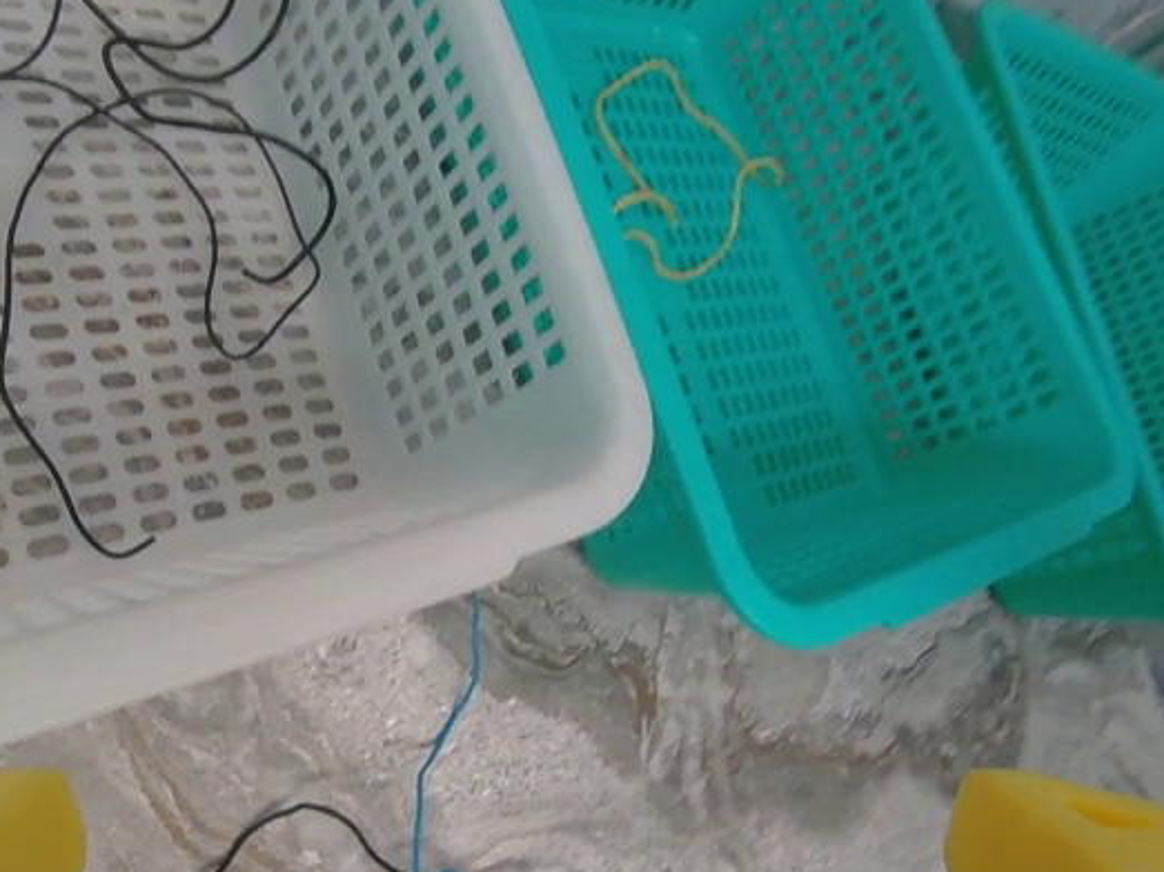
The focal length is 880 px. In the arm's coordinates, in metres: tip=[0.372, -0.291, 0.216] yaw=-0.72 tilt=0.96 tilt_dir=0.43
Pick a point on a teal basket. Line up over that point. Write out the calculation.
Teal basket: at (886, 423)
Where the gripper would land: (173, 841)
Error right in the image ~ 0.315 m
Error up in the image ~ 0.200 m
Image right, in the arm's axes = (cos(yaw), sin(yaw)) = (cos(-0.72), sin(-0.72)) = (0.752, -0.659)
Image up, in the arm's axes = (-sin(yaw), cos(yaw)) = (0.659, 0.752)
Move = error right * image right + error up * image up = 0.315 * (0.752, -0.659) + 0.200 * (0.659, 0.752) = (0.369, -0.057) m
Goal = tip + move = (0.372, -0.291) + (0.369, -0.057) = (0.741, -0.348) m
Distance to move = sqrt(0.369**2 + (-0.057)**2) = 0.373 m
Already lined up (within 0.02 m)? 0.373 >= 0.02, so no
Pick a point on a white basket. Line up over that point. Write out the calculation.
White basket: at (441, 421)
Where the gripper would land: (173, 841)
Error right in the image ~ 0.060 m
Error up in the image ~ 0.130 m
Image right, in the arm's axes = (cos(yaw), sin(yaw)) = (cos(-0.72), sin(-0.72)) = (0.752, -0.659)
Image up, in the arm's axes = (-sin(yaw), cos(yaw)) = (0.659, 0.752)
Move = error right * image right + error up * image up = 0.060 * (0.752, -0.659) + 0.130 * (0.659, 0.752) = (0.131, 0.058) m
Goal = tip + move = (0.372, -0.291) + (0.131, 0.058) = (0.503, -0.233) m
Distance to move = sqrt(0.131**2 + 0.058**2) = 0.143 m
Already lined up (within 0.02 m)? 0.143 >= 0.02, so no
